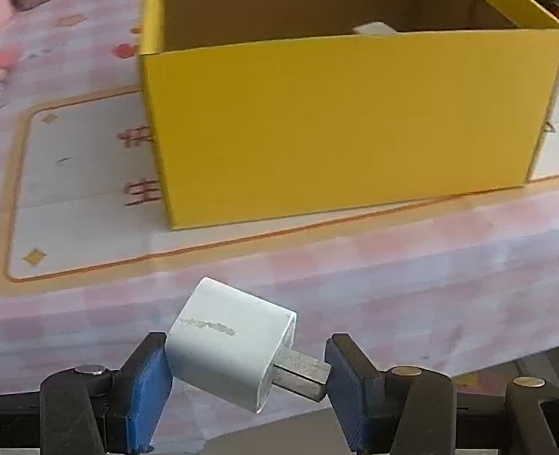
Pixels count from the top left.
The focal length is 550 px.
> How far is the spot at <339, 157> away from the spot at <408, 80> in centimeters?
5.8 cm
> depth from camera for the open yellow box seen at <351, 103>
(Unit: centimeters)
28.1 cm
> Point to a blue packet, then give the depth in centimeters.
blue packet not visible
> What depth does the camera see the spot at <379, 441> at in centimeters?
9.1 cm
